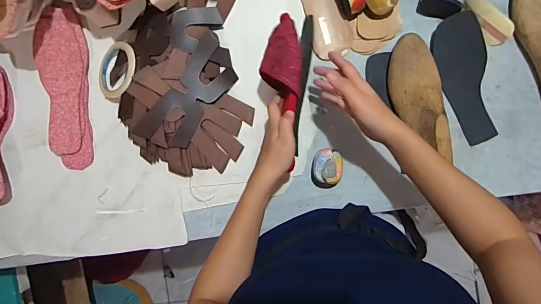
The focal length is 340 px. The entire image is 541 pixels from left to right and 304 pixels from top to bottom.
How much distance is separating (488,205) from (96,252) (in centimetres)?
64.1

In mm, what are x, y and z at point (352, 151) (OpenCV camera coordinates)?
(142, 0, 596)

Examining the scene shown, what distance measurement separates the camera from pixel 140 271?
4.684 ft

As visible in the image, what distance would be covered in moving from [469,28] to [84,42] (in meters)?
0.666

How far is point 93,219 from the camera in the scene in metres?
0.637

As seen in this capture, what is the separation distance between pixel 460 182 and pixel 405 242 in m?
0.136

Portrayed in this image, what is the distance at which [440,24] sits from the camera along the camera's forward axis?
0.556 metres

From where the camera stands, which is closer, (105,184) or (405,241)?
(405,241)

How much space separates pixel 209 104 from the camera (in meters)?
0.589

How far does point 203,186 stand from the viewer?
620mm

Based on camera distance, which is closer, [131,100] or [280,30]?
[280,30]

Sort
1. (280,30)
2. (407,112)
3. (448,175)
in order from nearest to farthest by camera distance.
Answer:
(448,175), (280,30), (407,112)

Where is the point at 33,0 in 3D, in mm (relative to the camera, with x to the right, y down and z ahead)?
(-420, -269, 607)

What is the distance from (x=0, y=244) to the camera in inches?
25.80

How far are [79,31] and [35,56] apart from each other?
0.091m

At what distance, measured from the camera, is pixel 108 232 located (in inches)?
25.21

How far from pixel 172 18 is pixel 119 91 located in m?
0.160

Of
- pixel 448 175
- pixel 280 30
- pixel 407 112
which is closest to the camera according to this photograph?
pixel 448 175

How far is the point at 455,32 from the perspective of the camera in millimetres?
554

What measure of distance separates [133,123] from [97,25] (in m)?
0.208

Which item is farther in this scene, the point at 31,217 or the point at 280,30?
the point at 31,217

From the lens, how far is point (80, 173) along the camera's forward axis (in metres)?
0.633

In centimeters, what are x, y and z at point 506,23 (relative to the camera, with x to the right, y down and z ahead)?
(37.1, -20.2, 53.8)
